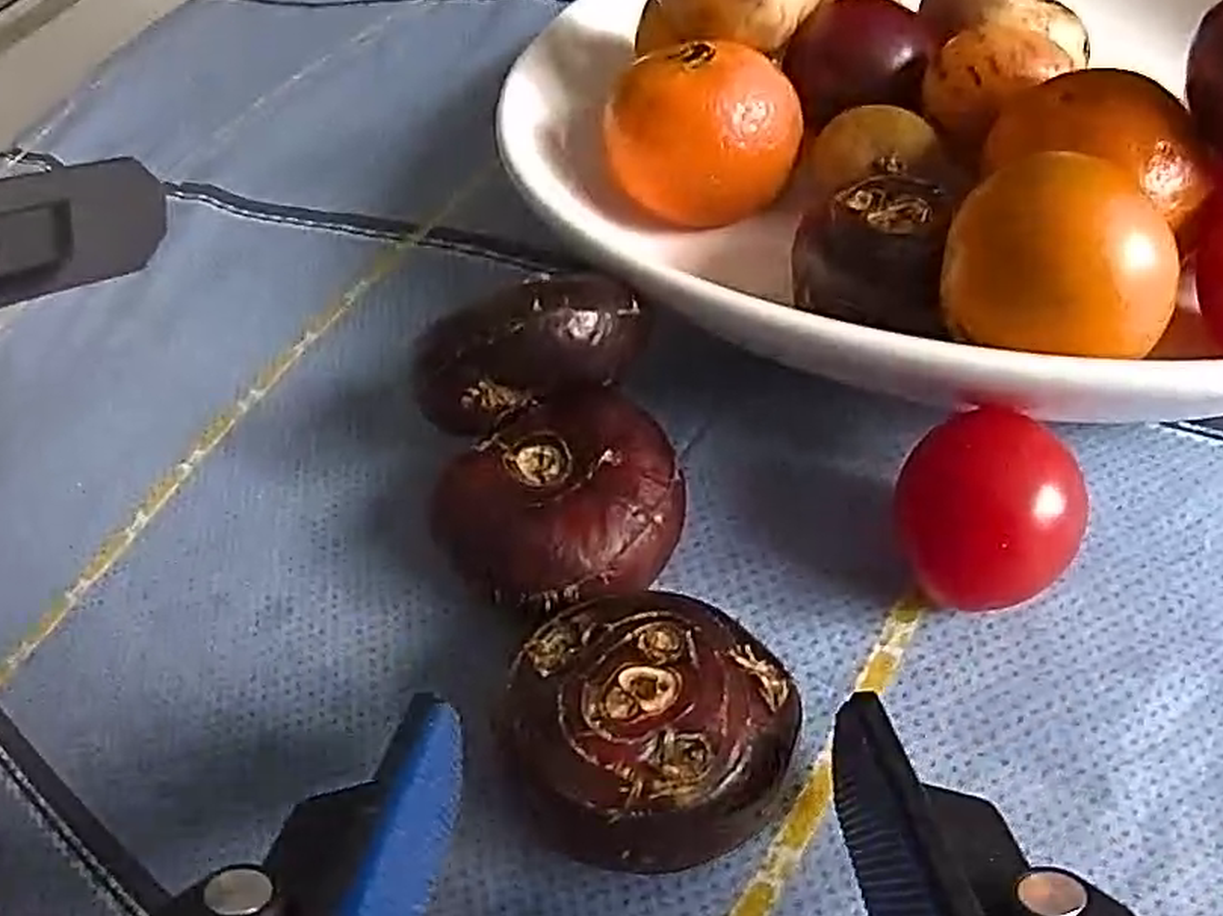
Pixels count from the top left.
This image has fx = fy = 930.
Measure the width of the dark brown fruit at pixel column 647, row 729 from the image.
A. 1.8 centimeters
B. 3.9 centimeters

B. 3.9 centimeters

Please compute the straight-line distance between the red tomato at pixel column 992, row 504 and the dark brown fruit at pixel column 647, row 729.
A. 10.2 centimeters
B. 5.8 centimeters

B. 5.8 centimeters

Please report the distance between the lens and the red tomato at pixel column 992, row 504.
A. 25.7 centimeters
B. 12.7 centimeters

B. 12.7 centimeters

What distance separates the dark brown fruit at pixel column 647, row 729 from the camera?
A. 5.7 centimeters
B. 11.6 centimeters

B. 11.6 centimeters

